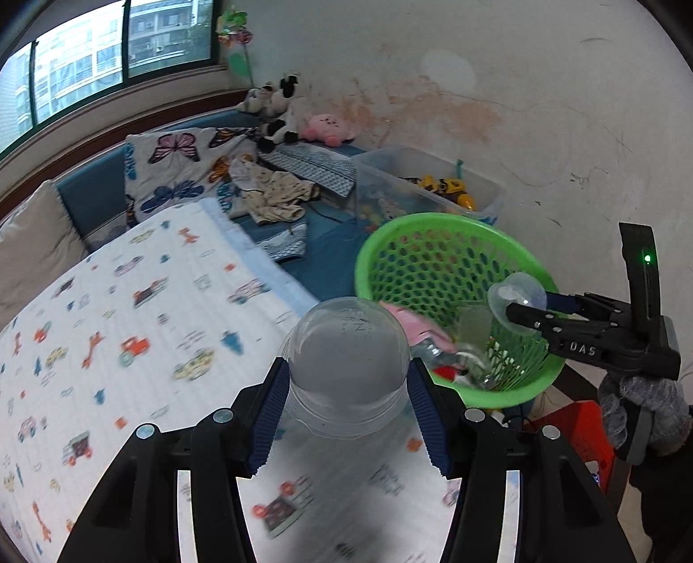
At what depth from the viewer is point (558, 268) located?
2.414ft

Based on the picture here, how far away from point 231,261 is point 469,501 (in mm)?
346

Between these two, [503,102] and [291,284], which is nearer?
[291,284]

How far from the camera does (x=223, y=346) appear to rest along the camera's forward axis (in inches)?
9.60

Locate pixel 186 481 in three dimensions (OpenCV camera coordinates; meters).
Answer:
(-0.128, 0.157, 0.146)

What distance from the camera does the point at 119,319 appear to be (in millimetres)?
247

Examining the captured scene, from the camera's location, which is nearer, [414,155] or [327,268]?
[327,268]

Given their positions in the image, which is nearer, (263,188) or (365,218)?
(365,218)

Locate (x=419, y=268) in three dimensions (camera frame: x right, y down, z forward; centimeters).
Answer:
(11.3, -2.1, 41.8)

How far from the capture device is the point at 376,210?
0.84 meters

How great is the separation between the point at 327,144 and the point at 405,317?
3.279 ft

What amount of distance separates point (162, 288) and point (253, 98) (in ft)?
3.80

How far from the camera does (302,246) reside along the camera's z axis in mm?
807

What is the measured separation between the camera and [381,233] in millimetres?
330

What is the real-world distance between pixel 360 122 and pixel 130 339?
1117 mm

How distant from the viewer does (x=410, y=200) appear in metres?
0.73

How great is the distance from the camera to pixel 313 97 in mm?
1080
